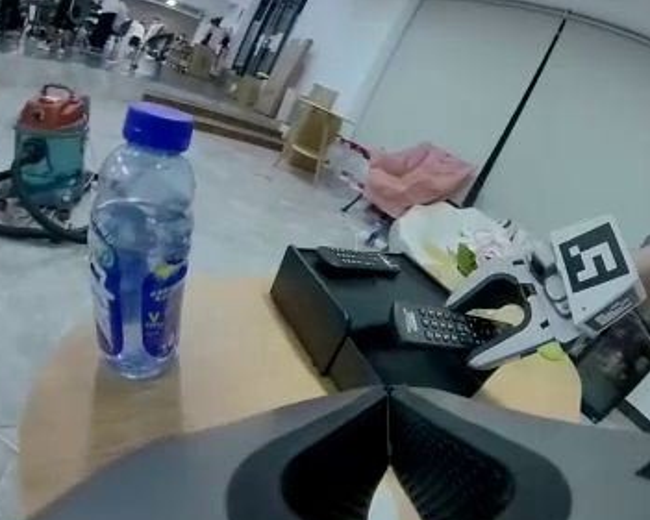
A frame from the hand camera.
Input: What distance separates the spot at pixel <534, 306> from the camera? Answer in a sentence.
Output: In this image, the depth of the spot at pixel <534, 306> is roughly 0.23 meters.
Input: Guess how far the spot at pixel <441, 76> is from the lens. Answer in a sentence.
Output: The spot at pixel <441, 76> sits 2.32 meters from the camera.
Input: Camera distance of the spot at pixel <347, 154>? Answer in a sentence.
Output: The z-distance from the camera to the spot at pixel <347, 154> is 2.78 meters.
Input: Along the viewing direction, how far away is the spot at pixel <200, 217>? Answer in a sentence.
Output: From the viewpoint of this photo, the spot at pixel <200, 217> is 1.42 meters away.
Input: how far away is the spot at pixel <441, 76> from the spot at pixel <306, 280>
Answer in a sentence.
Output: In the real scene, the spot at pixel <306, 280> and the spot at pixel <441, 76> are separated by 2.96 meters, point to point.
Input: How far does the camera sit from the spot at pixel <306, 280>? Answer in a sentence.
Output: The distance between the lens and the spot at pixel <306, 280> is 0.32 meters.
